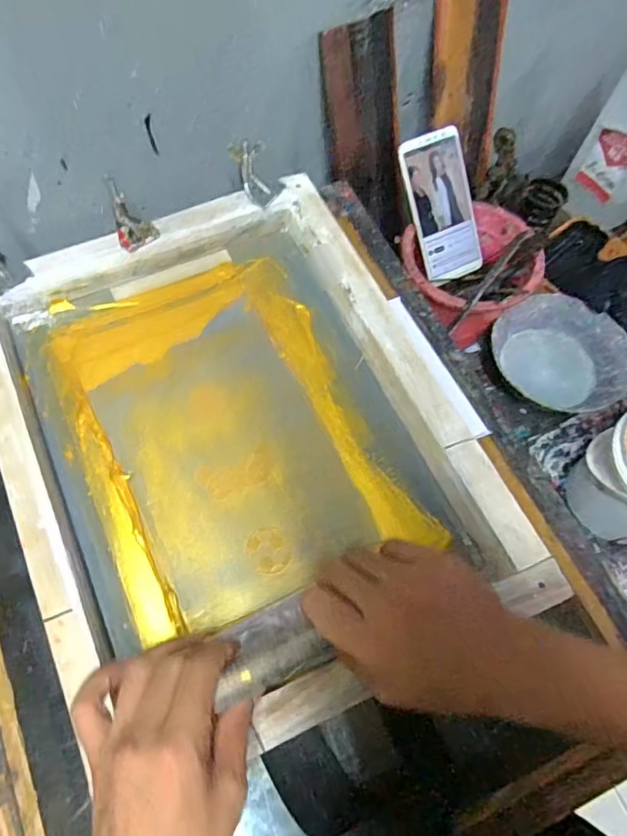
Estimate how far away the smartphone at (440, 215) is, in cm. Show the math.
Edges: (426, 133), (457, 279)
True size parallel to the image plane ≈ 16.9 cm
Size in pixels = √((457 − 426)² + (279 − 133)²) = 149 px
Focal length ≈ 540 px
Depth = focal length × true size / size in pixels = 540 × 16.9 / 149 = 61.2 cm
